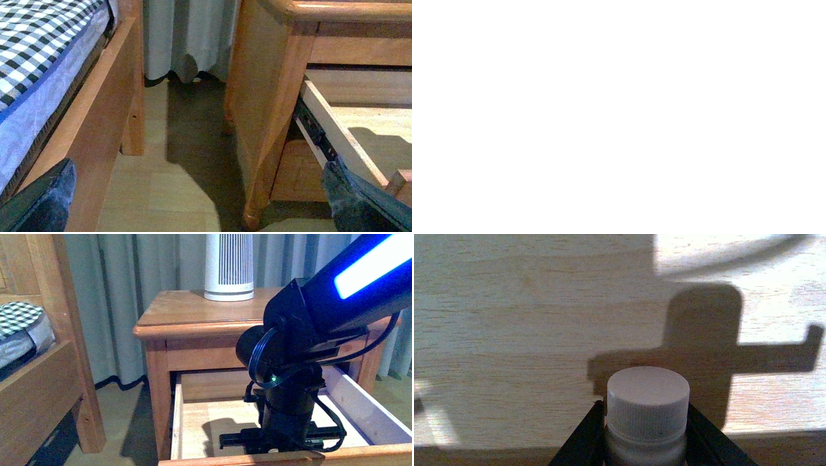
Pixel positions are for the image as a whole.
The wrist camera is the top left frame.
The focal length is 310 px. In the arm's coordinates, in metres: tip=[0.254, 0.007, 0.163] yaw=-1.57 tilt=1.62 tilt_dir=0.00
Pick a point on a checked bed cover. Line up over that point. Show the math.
Checked bed cover: pixel (0, 32)
Spot straight below the gripper: (191, 229)
Gap right in the picture ~ -0.162 m
Gap up in the picture ~ 0.200 m
Picture right, in the arm's axes = (cos(yaw), sin(yaw)) = (cos(-1.57), sin(-1.57)) = (0.001, -1.000)
Picture up, in the arm's axes = (-sin(yaw), cos(yaw)) = (1.000, 0.001)
Move = gap right * picture right + gap up * picture up = -0.162 * (0.001, -1.000) + 0.200 * (1.000, 0.001) = (0.200, 0.162) m
Goal = tip + move = (0.254, 0.007) + (0.200, 0.162) = (0.454, 0.169) m
Length of the move = sqrt(0.200**2 + 0.162**2) = 0.257 m
Lined up before the move (within 0.02 m)? 0.257 >= 0.02, so no
